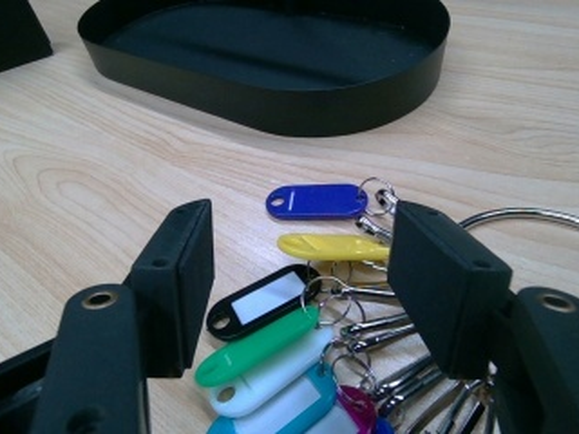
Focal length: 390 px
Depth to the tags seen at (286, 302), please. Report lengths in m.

Roughly 0.147 meters from the viewpoint.

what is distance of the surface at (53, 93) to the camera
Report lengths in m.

0.293 meters.

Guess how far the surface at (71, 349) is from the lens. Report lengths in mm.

Roughly 55 millimeters.

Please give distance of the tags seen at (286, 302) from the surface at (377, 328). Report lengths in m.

Around 0.033 meters.

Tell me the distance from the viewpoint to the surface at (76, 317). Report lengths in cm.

It's roughly 6.2 centimeters from the lens.

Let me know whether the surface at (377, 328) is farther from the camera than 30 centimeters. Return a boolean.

false

